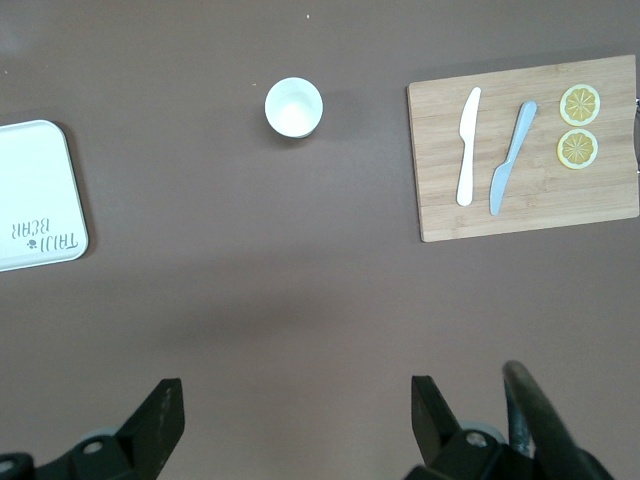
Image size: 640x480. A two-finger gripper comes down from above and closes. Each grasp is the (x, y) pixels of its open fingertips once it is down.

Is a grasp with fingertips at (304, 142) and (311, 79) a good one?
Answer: Yes

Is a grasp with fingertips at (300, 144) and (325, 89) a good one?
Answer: Yes

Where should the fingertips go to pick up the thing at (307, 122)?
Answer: [[268, 126], [324, 103]]

